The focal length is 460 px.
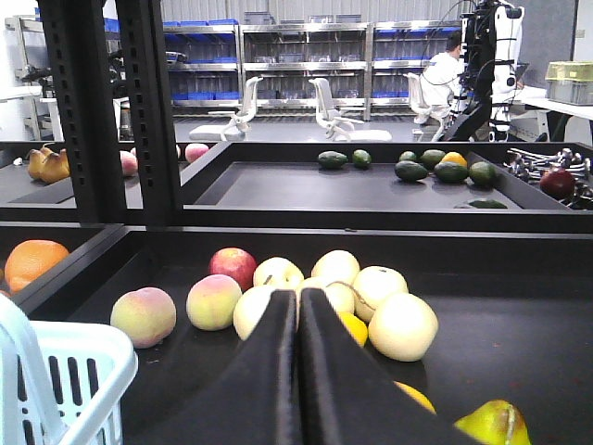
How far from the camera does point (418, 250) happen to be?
2.543 ft

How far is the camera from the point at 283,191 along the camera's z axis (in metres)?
1.235

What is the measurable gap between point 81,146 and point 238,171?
2.167 ft

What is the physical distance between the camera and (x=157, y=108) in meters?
0.793

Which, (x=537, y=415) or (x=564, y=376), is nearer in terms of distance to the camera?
(x=537, y=415)

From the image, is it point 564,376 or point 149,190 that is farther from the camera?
point 149,190

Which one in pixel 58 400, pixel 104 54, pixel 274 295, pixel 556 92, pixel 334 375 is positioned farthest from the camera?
pixel 556 92

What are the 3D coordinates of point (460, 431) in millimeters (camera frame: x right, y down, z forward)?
(22, 30, 62)

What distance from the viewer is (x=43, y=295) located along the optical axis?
59.6 cm

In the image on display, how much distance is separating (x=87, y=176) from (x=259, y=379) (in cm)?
84.3

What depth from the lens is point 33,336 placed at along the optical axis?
245 mm

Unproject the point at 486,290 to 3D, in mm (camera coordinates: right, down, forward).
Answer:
(304, 129, 726)

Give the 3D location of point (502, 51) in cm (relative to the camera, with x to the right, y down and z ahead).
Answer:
(96.6, -72.7, 213.0)

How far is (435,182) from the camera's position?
1.315 meters

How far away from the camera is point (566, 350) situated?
1.891ft

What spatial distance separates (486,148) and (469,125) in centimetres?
91.2

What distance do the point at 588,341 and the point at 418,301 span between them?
0.241 meters

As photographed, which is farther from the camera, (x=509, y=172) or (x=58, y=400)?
(x=509, y=172)

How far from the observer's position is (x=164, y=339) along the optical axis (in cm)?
61.4

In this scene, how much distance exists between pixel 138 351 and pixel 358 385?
57.8 centimetres

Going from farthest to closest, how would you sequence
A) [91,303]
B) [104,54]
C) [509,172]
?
[509,172]
[104,54]
[91,303]

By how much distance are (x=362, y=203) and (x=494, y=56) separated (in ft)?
4.829

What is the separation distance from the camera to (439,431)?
62mm
